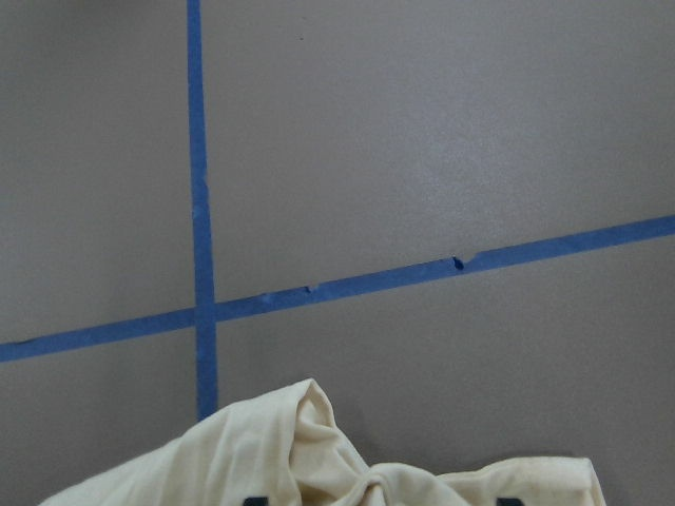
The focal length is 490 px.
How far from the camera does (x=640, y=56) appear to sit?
28.6 cm

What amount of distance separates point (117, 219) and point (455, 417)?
0.205m

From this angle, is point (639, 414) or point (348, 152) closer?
point (639, 414)

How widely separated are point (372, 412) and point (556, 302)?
0.098 m

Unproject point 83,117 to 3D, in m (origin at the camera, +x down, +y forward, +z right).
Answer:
(-0.086, 0.313, -0.164)

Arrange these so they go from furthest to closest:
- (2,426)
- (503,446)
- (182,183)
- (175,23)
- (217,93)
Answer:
(175,23)
(217,93)
(182,183)
(2,426)
(503,446)

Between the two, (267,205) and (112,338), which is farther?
(267,205)

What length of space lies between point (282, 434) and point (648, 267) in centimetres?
18.2

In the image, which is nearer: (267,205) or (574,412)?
(574,412)

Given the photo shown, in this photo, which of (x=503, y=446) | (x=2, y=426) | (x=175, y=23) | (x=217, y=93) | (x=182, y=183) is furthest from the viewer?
(x=175, y=23)

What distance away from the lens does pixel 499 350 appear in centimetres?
21.7

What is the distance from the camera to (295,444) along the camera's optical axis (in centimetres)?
19.0

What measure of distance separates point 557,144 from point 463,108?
56 millimetres

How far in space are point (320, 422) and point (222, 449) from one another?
0.040 m

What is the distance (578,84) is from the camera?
0.922 ft

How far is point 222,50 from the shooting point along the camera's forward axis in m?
0.329

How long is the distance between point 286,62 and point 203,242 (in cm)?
13.6

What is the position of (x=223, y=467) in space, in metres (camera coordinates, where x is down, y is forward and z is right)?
(0.084, 0.188, -0.045)

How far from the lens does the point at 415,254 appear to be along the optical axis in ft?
0.797

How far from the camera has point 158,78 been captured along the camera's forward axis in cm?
32.2

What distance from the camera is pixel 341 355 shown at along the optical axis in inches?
8.79

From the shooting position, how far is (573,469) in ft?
0.602

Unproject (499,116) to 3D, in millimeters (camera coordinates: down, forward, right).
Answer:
(-77, 277, 91)
